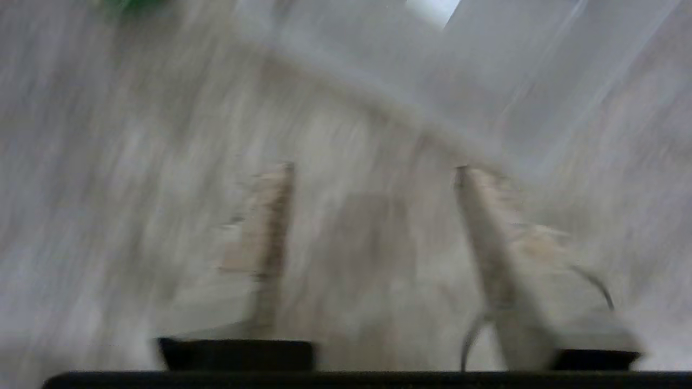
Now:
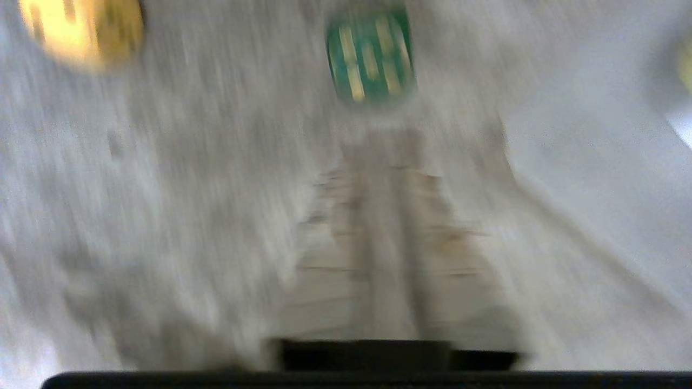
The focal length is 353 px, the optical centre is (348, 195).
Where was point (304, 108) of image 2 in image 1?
[91, 48]
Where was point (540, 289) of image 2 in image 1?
[365, 180]
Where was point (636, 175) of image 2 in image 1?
[386, 46]
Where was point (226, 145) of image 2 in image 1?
[28, 103]
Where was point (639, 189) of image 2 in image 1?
[395, 59]
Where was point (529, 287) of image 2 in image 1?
[354, 180]
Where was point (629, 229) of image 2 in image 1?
[405, 99]
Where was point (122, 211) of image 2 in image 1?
out of view
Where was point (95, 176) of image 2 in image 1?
out of view
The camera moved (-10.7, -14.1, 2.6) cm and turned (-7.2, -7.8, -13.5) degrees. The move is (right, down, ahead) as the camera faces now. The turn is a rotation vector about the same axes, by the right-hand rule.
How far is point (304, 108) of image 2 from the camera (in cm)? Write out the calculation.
Match in image 1: (91, 48)
Lens distortion: small
With the camera's turn undone = (91, 48) rotated by (7.2, 7.8, 13.5) degrees = (188, -44)
Shift in y = -44 - 108 = -152 px
Pixels from centre = -44 - 195 = -239 px
Depth = (focal length * move down - pixels from centre * move ahead) / shift = (353 * (-14.1) - (-239) * 2.6) / (-152) = (-4977.3 - (-621.4)) / (-152) = -4355.9 / (-152) = 28.7 cm
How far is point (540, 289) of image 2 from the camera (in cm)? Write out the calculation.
Match in image 1: (365, 180)
Lens distortion: small
With the camera's turn undone = (365, 180) rotated by (7.2, 7.8, 13.5) degrees = (422, 145)
Shift in y = 145 - 289 = -144 px
Pixels from centre = 145 - 195 = -50 px
Depth = (focal length * move down - pixels from centre * move ahead) / shift = (353 * (-14.1) - (-50) * 2.6) / (-144) = (-4977.3 - (-130)) / (-144) = -4847.3 / (-144) = 33.7 cm
